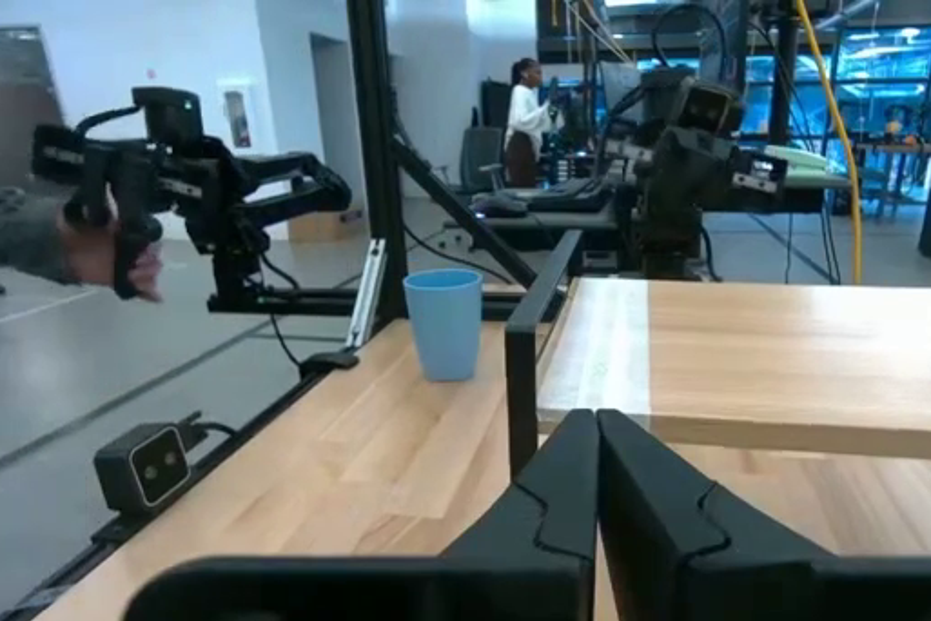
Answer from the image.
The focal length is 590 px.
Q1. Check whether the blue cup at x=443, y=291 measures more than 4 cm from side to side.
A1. Yes

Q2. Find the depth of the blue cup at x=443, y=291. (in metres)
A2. ~0.580 m

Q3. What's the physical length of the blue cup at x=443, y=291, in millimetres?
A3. ~117 mm

